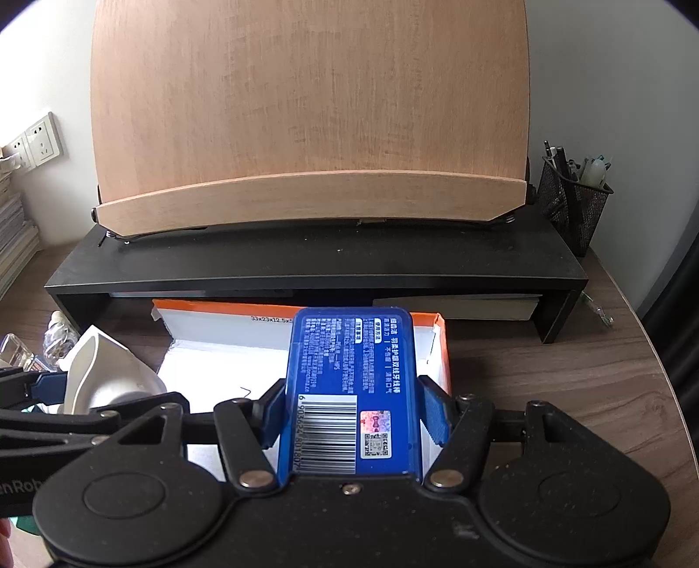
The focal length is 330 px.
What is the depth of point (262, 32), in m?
0.172
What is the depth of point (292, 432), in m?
0.112
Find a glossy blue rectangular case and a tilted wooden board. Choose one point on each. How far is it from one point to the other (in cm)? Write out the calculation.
Glossy blue rectangular case: pixel (350, 385), depth ~ 12.2 cm
Tilted wooden board: pixel (306, 109), depth ~ 20.5 cm
Difference across the image ~ 17.6 cm
Depth difference = 20.5 - 12.2 = 8.3 cm
Total distance = sqrt(difference across the image**2 + depth difference**2) = sqrt(17.6**2 + 8.3**2) = 19.5 cm
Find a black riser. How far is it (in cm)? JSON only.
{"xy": [306, 267], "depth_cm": 21.3}
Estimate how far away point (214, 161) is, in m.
0.226
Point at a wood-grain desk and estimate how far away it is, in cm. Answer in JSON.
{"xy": [568, 372], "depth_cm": 22.7}
